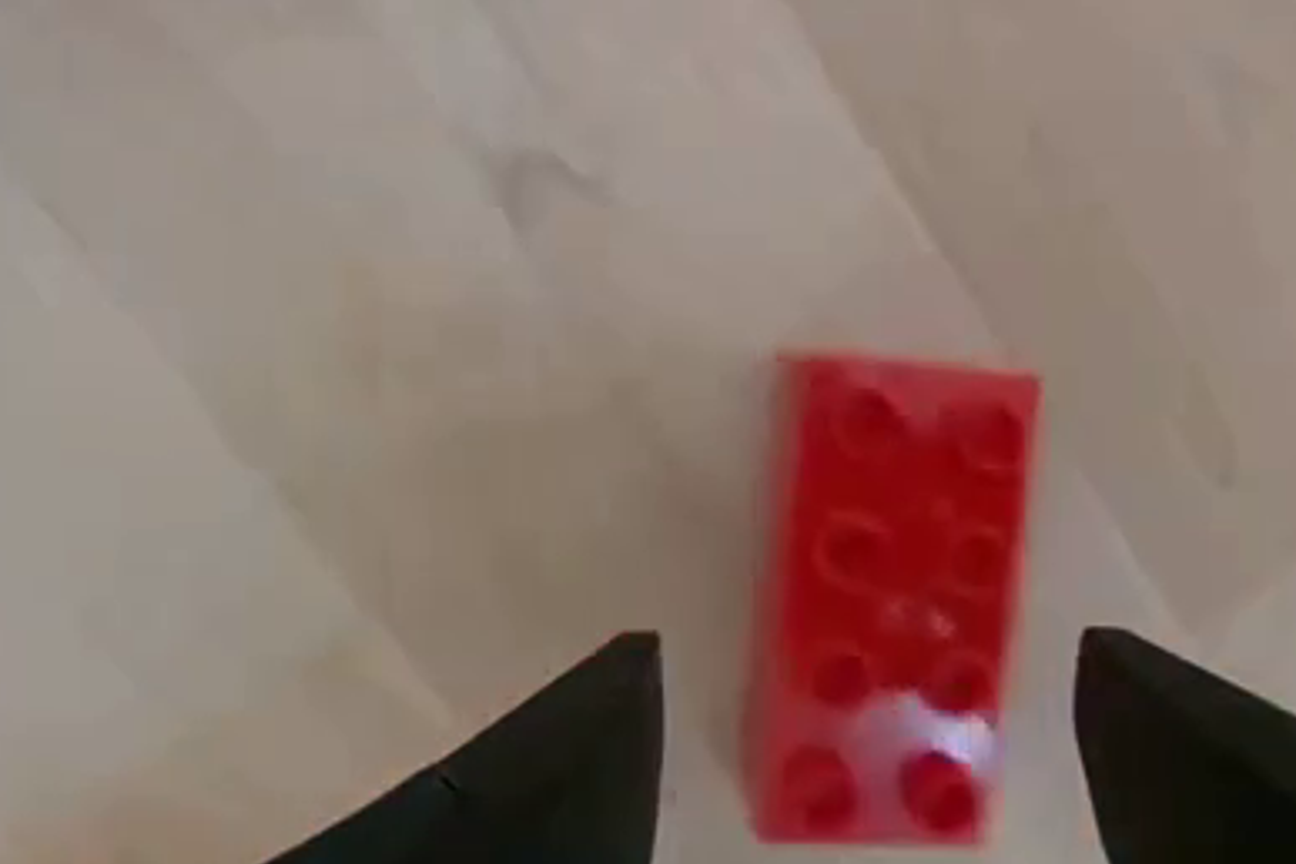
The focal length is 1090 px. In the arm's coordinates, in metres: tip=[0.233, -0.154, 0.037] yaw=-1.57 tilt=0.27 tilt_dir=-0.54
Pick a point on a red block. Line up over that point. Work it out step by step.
Red block: pixel (892, 591)
Where the gripper would land: (848, 652)
Offset right in the picture ≈ 0.005 m
Offset up in the picture ≈ 0.007 m
Picture right, in the arm's axes = (cos(yaw), sin(yaw)) = (cos(-1.57), sin(-1.57)) = (0.001, -1.000)
Picture up, in the arm's axes = (-sin(yaw), cos(yaw)) = (1.000, 0.001)
Move = offset right × picture right + offset up × picture up = 0.005 × (0.001, -1.000) + 0.007 × (1.000, 0.001) = (0.007, -0.005) m
Goal = tip + move = (0.233, -0.154) + (0.007, -0.005) = (0.240, -0.159) m
Distance to move = √(0.007² + (-0.005)²) = 0.009 m
Already lined up (within 0.02 m)? 0.009 < 0.02, so yes
